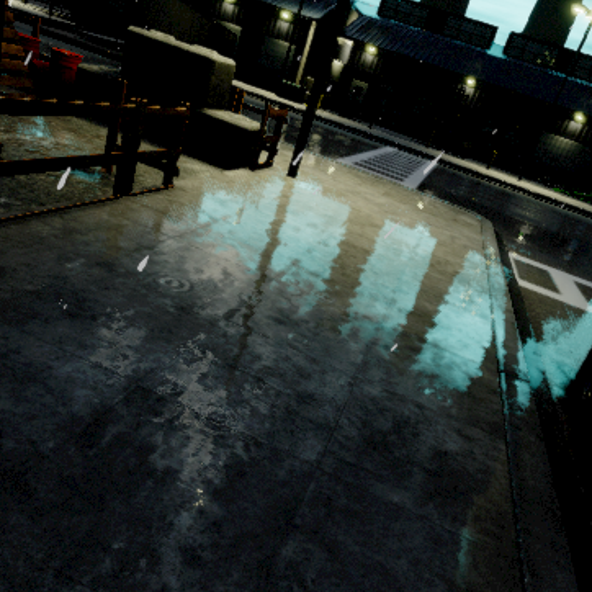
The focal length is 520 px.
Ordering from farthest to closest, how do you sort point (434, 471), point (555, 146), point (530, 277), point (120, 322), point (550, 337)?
point (555, 146) → point (530, 277) → point (550, 337) → point (120, 322) → point (434, 471)

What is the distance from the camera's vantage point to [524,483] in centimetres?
360

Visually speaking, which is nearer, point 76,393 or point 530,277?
point 76,393

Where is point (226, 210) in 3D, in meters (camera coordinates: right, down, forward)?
(-0.98, -1.23, 7.50)

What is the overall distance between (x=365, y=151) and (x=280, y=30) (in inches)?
996

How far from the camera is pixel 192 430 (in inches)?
125

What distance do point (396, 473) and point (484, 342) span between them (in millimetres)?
2959

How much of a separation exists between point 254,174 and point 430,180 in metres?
12.1

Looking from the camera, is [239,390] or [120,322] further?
[120,322]

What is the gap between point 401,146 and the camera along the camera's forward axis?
29.2 m

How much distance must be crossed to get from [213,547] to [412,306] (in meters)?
4.24

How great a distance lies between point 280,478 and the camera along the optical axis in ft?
9.88

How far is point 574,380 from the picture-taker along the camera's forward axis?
6.32m

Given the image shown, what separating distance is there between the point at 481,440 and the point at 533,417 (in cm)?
84

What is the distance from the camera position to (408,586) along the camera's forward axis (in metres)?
2.59

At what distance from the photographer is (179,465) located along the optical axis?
9.47 ft

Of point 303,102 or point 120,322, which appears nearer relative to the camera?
point 120,322

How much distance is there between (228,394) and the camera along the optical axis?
3.58m

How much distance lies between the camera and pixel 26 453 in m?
2.67

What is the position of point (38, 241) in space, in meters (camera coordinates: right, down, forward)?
(-2.33, -0.50, 4.85)

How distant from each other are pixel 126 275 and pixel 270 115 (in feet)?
21.2

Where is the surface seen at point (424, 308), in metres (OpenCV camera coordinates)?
(1.56, 0.14, 6.25)

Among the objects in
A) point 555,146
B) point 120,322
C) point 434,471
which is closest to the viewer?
point 434,471
